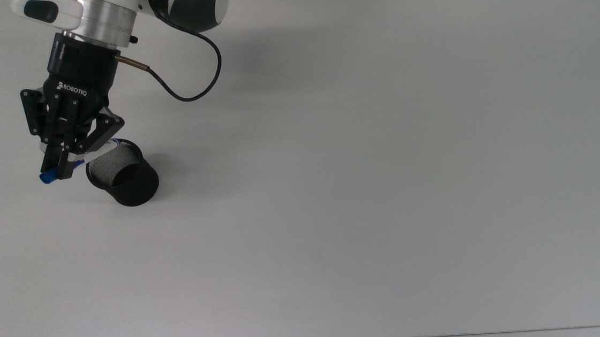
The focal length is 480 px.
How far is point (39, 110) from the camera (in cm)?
60.7
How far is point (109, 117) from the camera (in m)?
0.585
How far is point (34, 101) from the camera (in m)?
0.599
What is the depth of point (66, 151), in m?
0.595
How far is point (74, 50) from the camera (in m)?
0.560
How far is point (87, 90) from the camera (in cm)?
58.8
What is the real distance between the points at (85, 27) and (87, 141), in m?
0.139
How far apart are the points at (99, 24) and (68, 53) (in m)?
0.050
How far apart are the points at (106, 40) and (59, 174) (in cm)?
17.9
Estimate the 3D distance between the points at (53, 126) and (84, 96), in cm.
5.6
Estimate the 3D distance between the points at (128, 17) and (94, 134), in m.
0.149
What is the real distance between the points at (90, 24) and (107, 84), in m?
0.077
